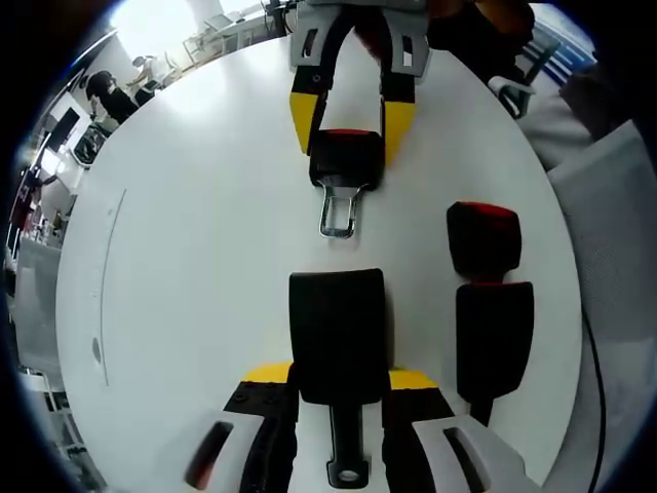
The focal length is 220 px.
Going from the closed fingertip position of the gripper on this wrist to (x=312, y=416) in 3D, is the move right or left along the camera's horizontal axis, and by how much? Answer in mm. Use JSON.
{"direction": "left", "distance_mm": 21}

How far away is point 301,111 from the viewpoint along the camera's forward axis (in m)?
0.12

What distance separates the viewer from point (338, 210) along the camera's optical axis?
0.15 metres

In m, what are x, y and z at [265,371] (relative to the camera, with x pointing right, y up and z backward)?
(-0.034, -0.051, -0.089)

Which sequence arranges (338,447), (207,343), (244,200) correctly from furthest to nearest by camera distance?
(244,200) → (207,343) → (338,447)

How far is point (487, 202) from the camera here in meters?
0.14

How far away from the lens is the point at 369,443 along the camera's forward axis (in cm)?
11.1

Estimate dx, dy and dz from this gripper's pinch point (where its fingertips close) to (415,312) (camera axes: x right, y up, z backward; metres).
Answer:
(0.046, 0.026, -0.015)

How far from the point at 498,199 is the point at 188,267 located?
26.9 cm

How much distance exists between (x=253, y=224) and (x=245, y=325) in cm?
7.4

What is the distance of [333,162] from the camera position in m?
0.14

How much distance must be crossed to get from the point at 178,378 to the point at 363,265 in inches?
7.23

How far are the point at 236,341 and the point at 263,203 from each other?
0.10 metres

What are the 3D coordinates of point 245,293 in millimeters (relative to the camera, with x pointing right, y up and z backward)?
(-65, -22, -143)

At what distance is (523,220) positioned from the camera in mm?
137

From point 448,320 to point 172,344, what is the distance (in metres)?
0.22

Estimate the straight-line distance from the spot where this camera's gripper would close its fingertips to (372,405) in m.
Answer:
0.04

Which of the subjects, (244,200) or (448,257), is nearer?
(448,257)

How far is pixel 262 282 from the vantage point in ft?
0.47

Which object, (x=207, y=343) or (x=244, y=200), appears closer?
(x=207, y=343)

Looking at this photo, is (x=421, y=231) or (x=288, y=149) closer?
(x=421, y=231)

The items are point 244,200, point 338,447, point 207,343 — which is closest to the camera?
point 338,447

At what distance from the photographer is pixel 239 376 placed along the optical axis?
129 millimetres

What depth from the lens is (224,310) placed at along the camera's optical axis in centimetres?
14.1

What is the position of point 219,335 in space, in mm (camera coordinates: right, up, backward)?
(-87, -54, -137)

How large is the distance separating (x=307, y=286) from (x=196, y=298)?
0.10m

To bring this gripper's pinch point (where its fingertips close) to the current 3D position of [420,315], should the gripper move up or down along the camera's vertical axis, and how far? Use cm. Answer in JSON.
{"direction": "up", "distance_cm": 2.4}
